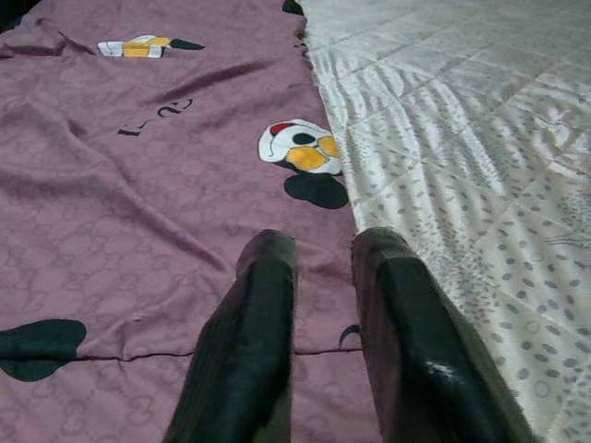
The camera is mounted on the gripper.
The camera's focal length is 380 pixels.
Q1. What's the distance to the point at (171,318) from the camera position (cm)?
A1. ~22.2 centimeters

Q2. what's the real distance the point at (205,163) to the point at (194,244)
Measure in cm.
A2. ~10.5 centimeters

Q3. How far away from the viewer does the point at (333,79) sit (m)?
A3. ~0.530 meters

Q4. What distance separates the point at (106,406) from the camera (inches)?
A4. ~7.3 inches

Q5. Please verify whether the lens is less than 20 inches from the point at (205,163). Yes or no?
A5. yes

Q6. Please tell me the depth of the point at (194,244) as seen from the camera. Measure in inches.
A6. ~10.4 inches

